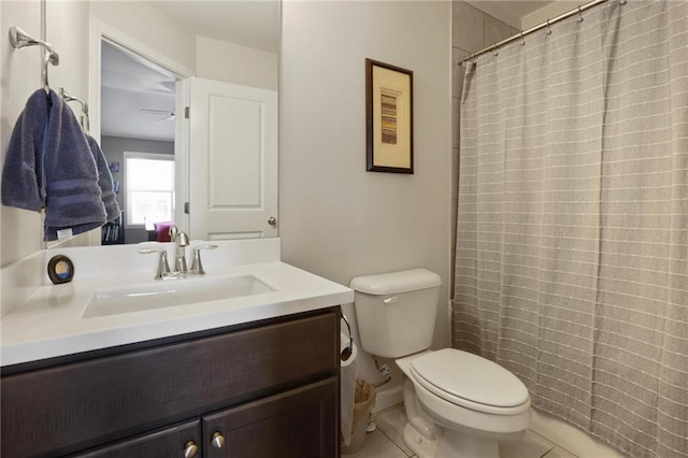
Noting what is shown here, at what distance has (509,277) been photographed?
5.55ft

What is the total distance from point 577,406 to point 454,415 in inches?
26.5

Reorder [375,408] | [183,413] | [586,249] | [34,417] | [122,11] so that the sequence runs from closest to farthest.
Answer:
[34,417] → [183,413] → [122,11] → [586,249] → [375,408]

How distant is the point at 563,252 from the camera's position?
149 cm

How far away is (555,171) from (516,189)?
20cm

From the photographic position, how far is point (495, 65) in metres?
1.78

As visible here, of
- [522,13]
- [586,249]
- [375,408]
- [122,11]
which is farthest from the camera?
[522,13]

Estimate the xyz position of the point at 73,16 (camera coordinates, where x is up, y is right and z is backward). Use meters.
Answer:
(0.69, -0.88, -1.08)

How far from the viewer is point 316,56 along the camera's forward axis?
4.95 feet

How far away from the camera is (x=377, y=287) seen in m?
1.51

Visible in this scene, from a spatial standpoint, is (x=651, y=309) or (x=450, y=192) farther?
(x=450, y=192)

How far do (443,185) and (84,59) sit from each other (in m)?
1.72

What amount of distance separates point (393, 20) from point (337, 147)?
0.78 meters

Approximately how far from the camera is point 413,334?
1.59 meters

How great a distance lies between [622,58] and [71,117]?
1897 mm

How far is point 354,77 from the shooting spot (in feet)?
5.30

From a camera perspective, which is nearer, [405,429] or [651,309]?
[651,309]

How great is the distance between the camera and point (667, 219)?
118cm

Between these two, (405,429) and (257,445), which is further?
(405,429)

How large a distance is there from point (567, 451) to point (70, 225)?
2072mm

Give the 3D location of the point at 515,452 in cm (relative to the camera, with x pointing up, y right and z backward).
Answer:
(-100, 77, -149)

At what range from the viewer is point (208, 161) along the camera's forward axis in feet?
4.31

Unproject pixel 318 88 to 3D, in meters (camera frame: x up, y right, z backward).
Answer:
(0.64, -0.12, -1.52)
